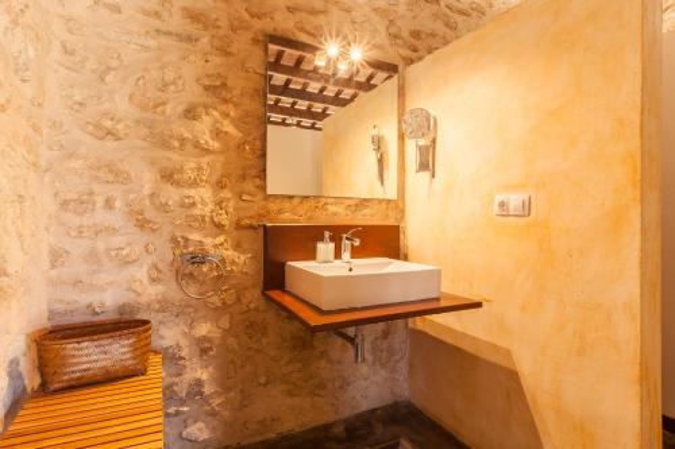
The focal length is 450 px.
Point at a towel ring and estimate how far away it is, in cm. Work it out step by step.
Position in the image: (200, 262)
Opposite edges: (177, 279), (222, 263)
Size in the image = sqrt((222 - 177)^2 + (279 - 263)^2) = 48 px
Actual size: about 19.7 cm
Distance = focal length * actual size / size in the image = 450 * 19.7 / 48 = 184.7 cm
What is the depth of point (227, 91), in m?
1.941
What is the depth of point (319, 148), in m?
2.120
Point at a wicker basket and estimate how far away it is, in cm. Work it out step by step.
Position in the image: (93, 352)
Opposite edges: (39, 363), (149, 340)
Size in the image = sqrt((149 - 39)^2 + (363 - 340)^2) = 112 px
Actual size: about 38.0 cm
Distance = focal length * actual size / size in the image = 450 * 38.0 / 112 = 152.7 cm
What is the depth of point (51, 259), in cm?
166.3
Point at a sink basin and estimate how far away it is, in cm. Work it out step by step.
Position in the image: (362, 282)
Opposite edges: (286, 282), (439, 282)
Size in the image = 439 - 286 = 153 px
Actual size: about 59.1 cm
Distance = focal length * actual size / size in the image = 450 * 59.1 / 153 = 173.8 cm
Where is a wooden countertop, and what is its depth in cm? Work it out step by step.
Position in the image: (366, 314)
Opposite edges: (269, 298), (482, 304)
Size in the image = sqrt((482 - 269)^2 + (304 - 298)^2) = 213 px
Actual size: about 77.7 cm
Distance = focal length * actual size / size in the image = 450 * 77.7 / 213 = 164.2 cm
